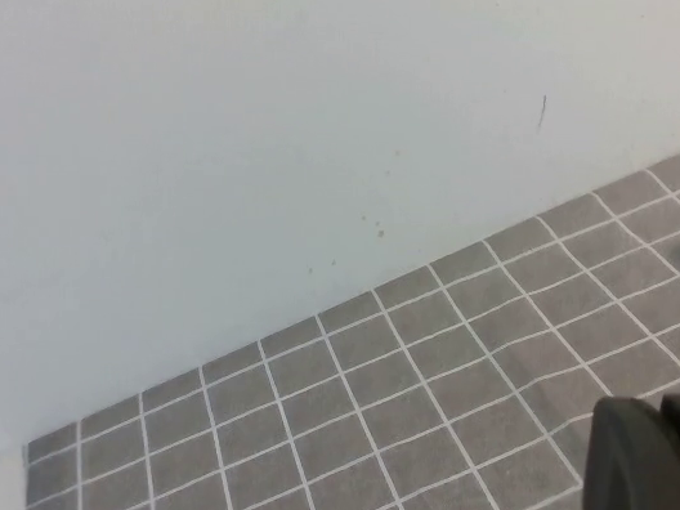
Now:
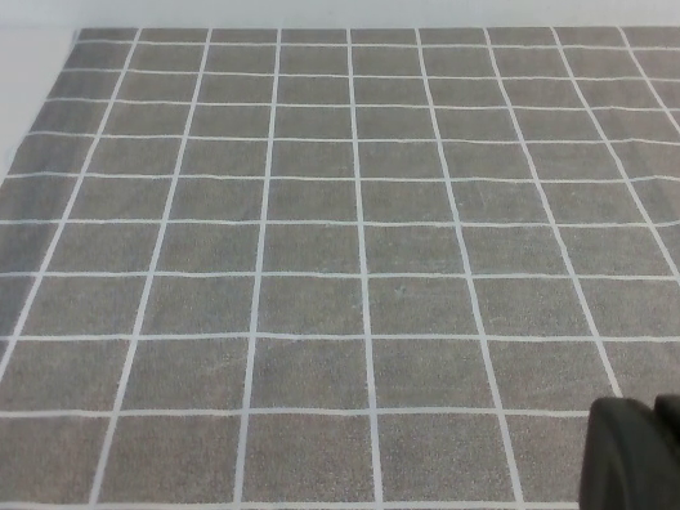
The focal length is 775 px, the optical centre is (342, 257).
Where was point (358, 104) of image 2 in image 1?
[295, 436]
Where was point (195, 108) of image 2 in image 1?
[155, 506]
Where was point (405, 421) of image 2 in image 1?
out of view
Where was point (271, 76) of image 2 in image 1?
[210, 431]
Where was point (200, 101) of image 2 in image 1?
[156, 494]
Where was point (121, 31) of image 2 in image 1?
[63, 433]
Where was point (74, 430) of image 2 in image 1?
out of view
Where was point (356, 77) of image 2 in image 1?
[283, 401]
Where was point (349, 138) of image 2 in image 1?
[300, 483]
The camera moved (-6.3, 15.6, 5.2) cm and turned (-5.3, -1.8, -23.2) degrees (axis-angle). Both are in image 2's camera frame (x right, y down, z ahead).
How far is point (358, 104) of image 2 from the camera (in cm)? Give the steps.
In image 1: (295, 436)
Lens distortion: small
With the camera's turn undone = (295, 436) rotated by (5.3, 1.8, 23.2) degrees = (268, 336)
Parallax in y = 336 − 104 = 232 px
Pixels from centre = 336 − 257 = 79 px
Depth = (focal length × move down − pixels from centre × move ahead) ÷ parallax = (775 × 15.6 − 79 × 5.2) ÷ 232 = (12090 − 410.8) ÷ 232 = 11679.2 ÷ 232 = 50.3 cm
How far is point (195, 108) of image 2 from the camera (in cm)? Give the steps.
In image 1: (155, 506)
Lens distortion: small
With the camera's turn undone = (155, 506) rotated by (5.3, 1.8, 23.2) degrees = (117, 344)
Parallax in y = 344 − 108 = 236 px
Pixels from centre = 344 − 257 = 87 px
Depth = (focal length × move down − pixels from centre × move ahead) ÷ parallax = (775 × 15.6 − 87 × 5.2) ÷ 236 = (12090 − 452.4) ÷ 236 = 11637.6 ÷ 236 = 49.3 cm
